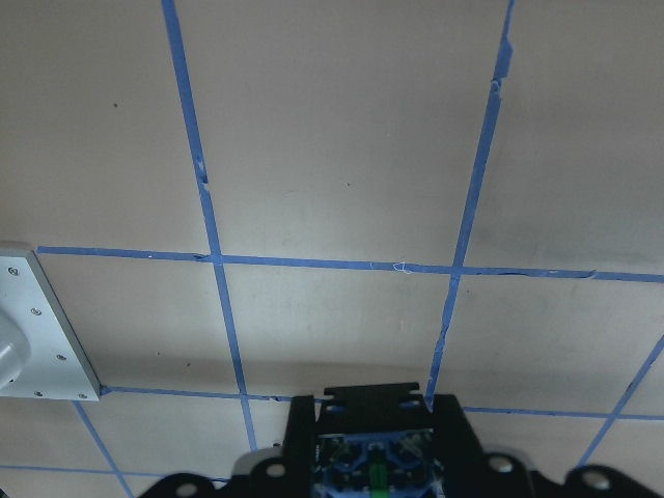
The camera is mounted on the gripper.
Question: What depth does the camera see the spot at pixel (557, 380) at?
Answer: 57.2 centimetres

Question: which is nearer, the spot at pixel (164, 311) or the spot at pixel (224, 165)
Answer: the spot at pixel (224, 165)

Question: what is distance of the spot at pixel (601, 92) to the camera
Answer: 35.7 centimetres

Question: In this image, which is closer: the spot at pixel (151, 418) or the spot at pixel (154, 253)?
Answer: the spot at pixel (154, 253)

